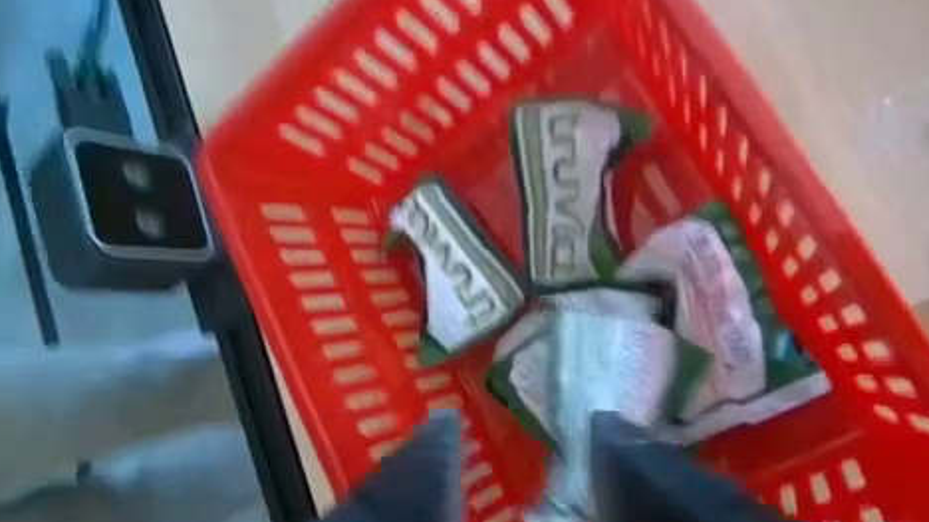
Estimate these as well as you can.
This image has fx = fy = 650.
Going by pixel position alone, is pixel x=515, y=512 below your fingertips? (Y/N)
Y.

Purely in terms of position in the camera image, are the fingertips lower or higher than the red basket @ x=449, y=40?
Lower.

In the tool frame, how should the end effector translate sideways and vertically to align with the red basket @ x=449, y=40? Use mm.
Left: 16 mm; up: 65 mm.

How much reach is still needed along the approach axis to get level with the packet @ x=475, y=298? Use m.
0.072 m.

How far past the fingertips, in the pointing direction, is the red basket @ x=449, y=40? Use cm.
7.8 cm.

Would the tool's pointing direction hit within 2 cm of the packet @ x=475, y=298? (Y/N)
Y.

